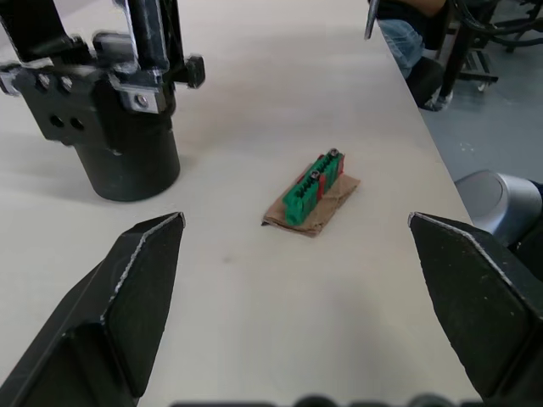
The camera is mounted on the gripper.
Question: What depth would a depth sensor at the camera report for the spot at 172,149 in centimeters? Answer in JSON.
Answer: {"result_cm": 16.9}

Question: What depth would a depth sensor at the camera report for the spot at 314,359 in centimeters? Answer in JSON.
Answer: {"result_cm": 10.8}

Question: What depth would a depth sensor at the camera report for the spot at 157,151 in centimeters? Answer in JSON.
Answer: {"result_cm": 15.8}

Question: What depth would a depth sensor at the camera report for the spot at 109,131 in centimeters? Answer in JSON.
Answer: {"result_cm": 13.0}

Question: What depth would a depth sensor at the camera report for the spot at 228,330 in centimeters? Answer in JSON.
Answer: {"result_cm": 11.5}

